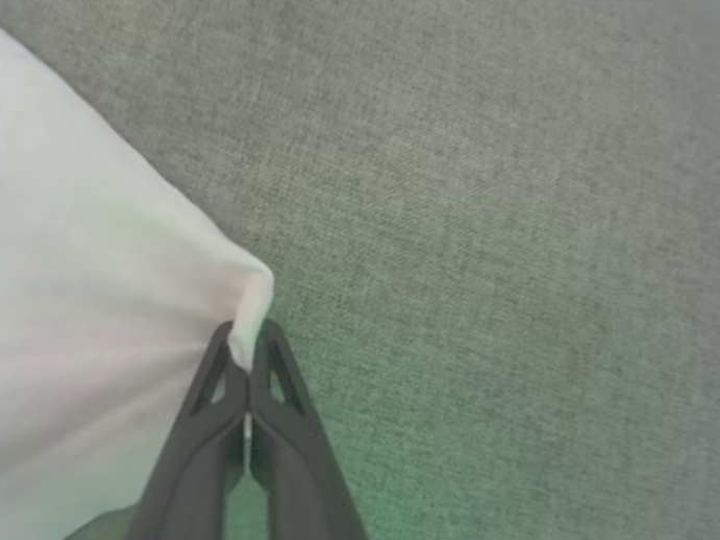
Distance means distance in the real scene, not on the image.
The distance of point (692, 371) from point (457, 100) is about 10 cm.
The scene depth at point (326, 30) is 13 cm.
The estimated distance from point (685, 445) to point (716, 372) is 2 cm.
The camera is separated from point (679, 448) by 16 cm.
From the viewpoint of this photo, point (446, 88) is 14 cm away.
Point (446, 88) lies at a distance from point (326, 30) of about 4 cm.
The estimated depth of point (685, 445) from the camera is 16 cm.
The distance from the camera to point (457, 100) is 14 cm.
